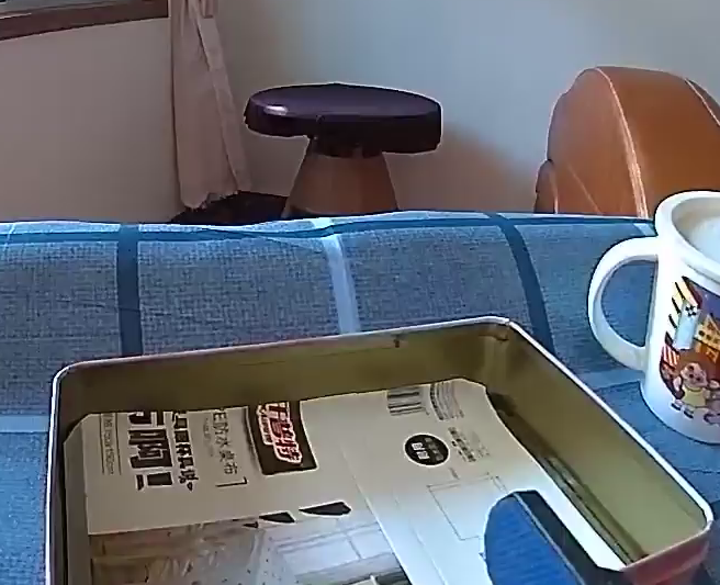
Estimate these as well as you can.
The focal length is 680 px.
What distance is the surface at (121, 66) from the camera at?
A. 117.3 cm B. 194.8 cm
B
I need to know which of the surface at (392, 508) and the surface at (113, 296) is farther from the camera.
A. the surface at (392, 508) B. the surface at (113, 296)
B
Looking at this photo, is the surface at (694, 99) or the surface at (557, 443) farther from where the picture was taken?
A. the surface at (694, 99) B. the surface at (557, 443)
A
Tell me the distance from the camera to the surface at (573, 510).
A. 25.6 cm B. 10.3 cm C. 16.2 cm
A
